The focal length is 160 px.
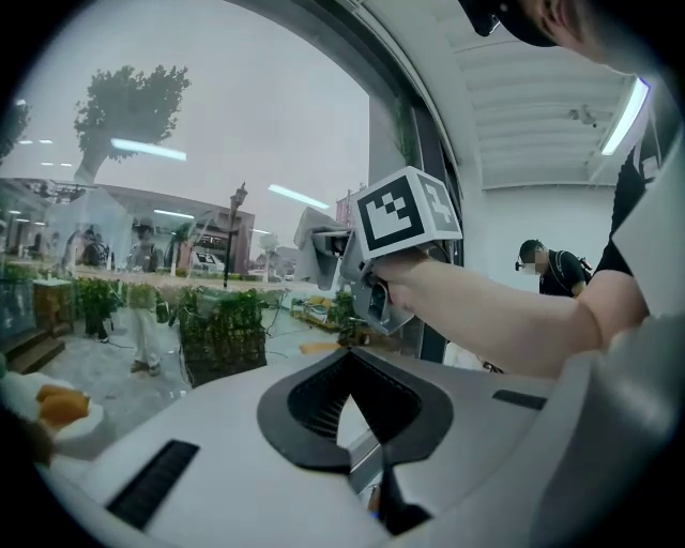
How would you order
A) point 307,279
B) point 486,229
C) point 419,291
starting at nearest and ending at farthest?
point 419,291
point 307,279
point 486,229

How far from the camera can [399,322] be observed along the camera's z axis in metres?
0.181

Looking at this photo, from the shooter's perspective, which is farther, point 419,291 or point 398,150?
point 398,150

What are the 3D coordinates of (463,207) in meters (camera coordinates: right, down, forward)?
(1.212, -0.654, 1.376)

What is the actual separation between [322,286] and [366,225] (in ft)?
0.504

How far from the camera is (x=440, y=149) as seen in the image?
747 millimetres

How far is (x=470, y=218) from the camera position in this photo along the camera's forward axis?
1344 millimetres

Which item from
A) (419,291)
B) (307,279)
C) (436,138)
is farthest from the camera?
(436,138)

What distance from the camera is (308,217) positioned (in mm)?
252

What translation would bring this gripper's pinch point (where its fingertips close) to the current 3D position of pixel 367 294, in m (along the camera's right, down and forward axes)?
(0.017, -0.027, 0.067)

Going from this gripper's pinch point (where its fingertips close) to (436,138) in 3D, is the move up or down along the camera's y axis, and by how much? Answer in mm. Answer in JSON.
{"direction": "up", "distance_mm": 875}

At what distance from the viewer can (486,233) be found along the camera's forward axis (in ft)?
4.141

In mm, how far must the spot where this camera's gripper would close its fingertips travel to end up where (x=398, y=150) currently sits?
1172

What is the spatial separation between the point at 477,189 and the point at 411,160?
1.069 metres

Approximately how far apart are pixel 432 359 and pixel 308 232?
33.06 inches

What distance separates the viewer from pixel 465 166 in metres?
1.338

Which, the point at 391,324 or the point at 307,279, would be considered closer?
the point at 391,324

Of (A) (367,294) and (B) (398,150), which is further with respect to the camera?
(B) (398,150)

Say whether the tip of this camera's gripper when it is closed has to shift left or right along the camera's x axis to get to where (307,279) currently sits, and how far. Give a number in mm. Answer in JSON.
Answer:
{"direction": "left", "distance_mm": 69}

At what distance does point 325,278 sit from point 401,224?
0.172 meters

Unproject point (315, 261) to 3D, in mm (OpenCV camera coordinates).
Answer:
(-48, -15, 253)

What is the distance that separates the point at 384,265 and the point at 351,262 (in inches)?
1.34

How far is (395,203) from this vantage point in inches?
4.76

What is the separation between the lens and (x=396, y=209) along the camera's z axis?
4.76 inches

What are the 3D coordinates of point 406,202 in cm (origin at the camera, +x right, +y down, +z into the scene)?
(4.7, -5.3, 11.6)

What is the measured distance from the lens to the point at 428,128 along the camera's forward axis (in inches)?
30.79

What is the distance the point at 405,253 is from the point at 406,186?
0.061 meters
